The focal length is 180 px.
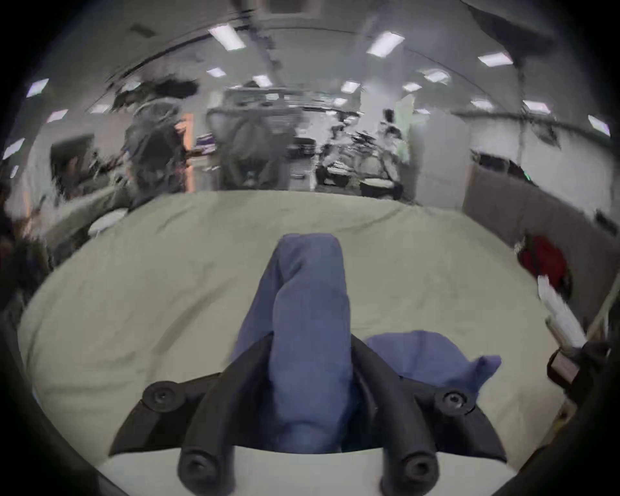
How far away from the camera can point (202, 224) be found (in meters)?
0.525

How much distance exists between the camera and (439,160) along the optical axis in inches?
92.68

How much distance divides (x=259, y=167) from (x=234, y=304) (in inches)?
36.66

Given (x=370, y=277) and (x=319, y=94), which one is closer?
(x=370, y=277)

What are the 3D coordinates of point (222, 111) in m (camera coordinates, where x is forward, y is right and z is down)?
(0.663, -0.427, -0.662)

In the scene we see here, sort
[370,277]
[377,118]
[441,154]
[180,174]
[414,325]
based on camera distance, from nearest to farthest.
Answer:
[414,325]
[370,277]
[180,174]
[441,154]
[377,118]

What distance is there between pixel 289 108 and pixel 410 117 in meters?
3.264

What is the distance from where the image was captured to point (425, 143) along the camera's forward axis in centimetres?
227.6

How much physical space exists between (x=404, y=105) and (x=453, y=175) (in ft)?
5.478

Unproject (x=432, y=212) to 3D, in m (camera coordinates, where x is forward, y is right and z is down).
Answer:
(0.846, 0.663, -0.193)

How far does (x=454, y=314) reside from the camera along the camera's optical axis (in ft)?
0.854

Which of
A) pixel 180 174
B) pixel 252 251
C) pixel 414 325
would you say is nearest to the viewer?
pixel 414 325

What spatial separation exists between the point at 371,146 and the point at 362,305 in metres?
2.991

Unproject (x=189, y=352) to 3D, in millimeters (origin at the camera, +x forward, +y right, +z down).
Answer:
(185, -162, 139)

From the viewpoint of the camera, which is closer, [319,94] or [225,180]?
[225,180]

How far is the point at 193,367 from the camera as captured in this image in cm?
16.8

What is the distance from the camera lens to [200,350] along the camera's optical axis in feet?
0.630

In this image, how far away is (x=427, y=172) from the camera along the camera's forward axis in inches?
98.35

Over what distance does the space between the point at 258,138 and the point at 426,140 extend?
2.806 metres

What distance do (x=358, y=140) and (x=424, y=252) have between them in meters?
2.920

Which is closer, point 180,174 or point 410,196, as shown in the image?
point 180,174

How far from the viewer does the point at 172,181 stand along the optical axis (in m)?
1.135

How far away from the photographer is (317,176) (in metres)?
3.442
